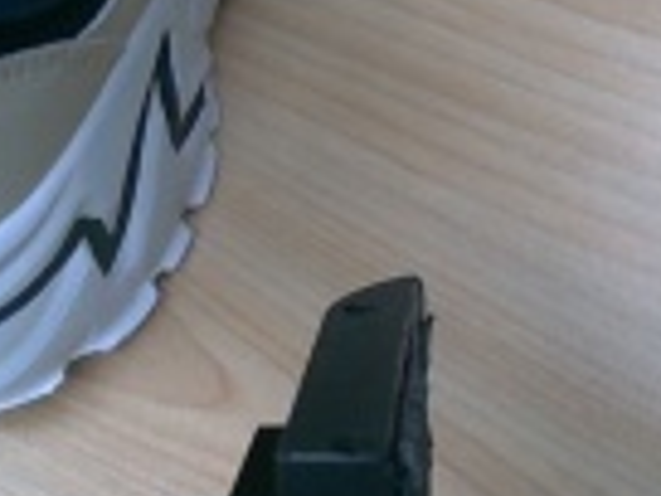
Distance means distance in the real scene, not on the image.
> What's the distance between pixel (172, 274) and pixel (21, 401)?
about 1.4 in
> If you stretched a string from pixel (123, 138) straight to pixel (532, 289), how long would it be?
about 3.1 in
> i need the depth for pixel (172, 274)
about 8.2 in
